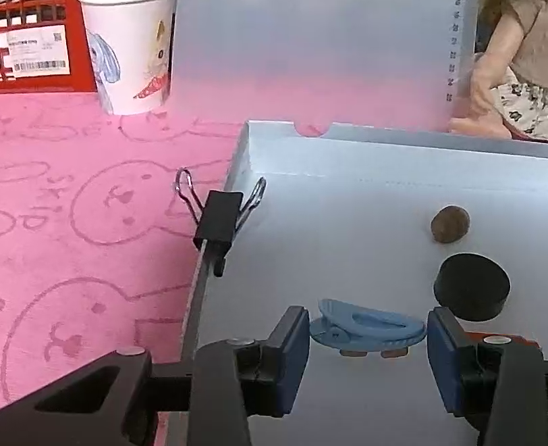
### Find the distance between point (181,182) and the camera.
29 cm

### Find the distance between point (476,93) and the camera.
31 cm

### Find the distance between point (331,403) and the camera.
17 cm

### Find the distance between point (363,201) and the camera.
27 cm

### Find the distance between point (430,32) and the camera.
33 cm

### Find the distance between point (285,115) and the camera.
36 cm

